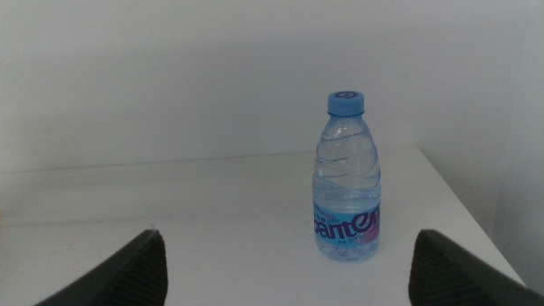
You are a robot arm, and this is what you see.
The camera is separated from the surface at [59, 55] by 60.0 cm.
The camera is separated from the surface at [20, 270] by 42.1 cm.
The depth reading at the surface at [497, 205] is 69.2 cm.
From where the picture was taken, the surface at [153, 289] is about 10.6 cm away.
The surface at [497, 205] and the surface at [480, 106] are 18.3 cm apart.
